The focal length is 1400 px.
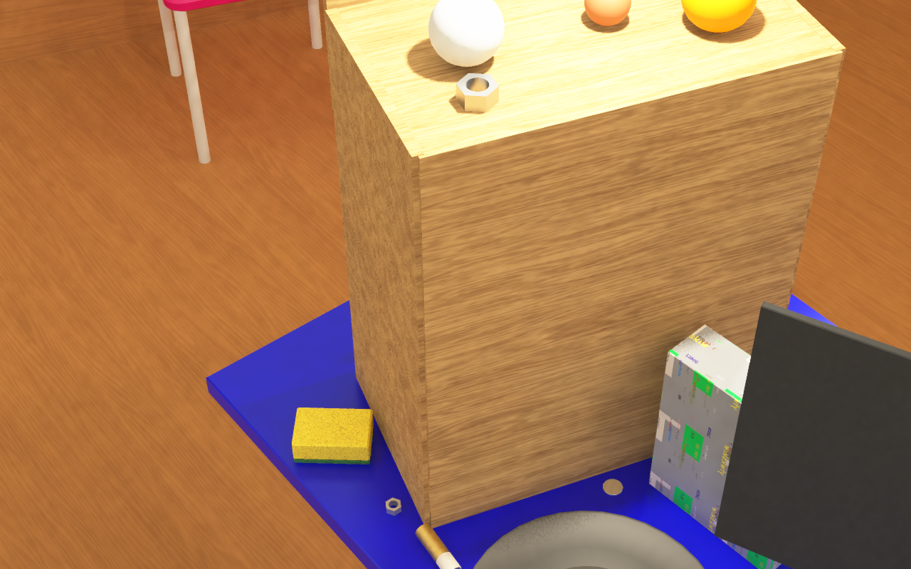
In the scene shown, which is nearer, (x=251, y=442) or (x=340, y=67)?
(x=340, y=67)

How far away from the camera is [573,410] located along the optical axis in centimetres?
146.0

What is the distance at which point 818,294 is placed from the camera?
3.059 meters

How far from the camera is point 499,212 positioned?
1227mm

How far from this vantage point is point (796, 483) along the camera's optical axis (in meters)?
1.284

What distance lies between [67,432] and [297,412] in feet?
4.450

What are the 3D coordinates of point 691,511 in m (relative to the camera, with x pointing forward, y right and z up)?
(1.509, 0.254, -0.245)

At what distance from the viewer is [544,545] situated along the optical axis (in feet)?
4.829

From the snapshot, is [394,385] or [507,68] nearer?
[507,68]

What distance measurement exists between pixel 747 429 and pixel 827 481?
8.4 cm

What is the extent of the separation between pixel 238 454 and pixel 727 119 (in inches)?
67.10

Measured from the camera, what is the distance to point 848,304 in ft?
9.965

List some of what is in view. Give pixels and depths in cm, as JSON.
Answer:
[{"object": "ball", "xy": [466, 30], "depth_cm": 119.6}, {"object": "battery", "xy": [436, 548], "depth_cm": 146.6}]

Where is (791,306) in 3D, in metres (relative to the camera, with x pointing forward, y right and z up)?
(1.744, 0.418, -0.028)

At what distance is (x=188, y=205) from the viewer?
328.7 centimetres

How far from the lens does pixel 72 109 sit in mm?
3558

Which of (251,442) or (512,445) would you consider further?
(251,442)

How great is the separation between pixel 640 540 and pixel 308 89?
234.7 centimetres
